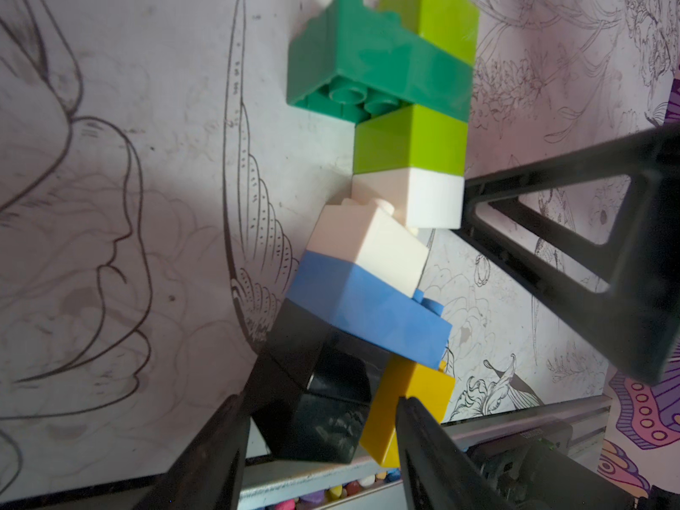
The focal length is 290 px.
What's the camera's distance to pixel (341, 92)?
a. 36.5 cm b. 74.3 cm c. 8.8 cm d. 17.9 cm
c.
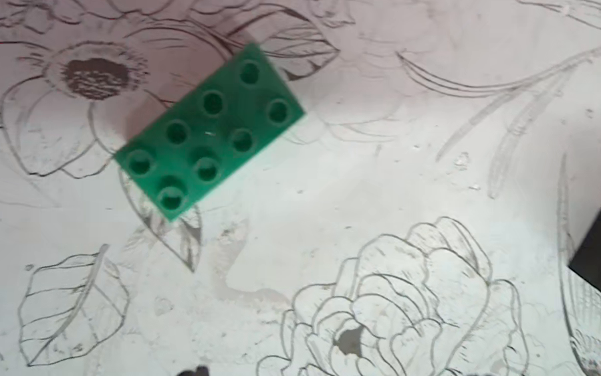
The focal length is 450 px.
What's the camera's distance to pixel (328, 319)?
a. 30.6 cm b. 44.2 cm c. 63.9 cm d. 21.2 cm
d.
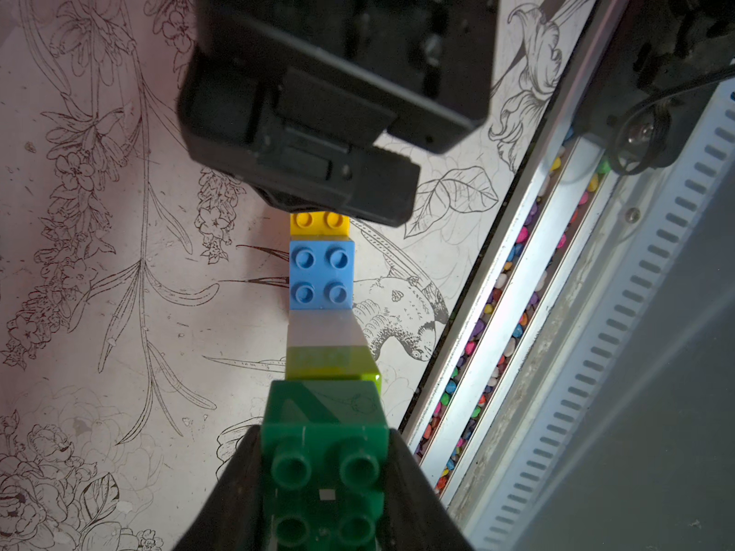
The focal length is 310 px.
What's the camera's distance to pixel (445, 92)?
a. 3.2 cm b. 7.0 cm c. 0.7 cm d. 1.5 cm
b.
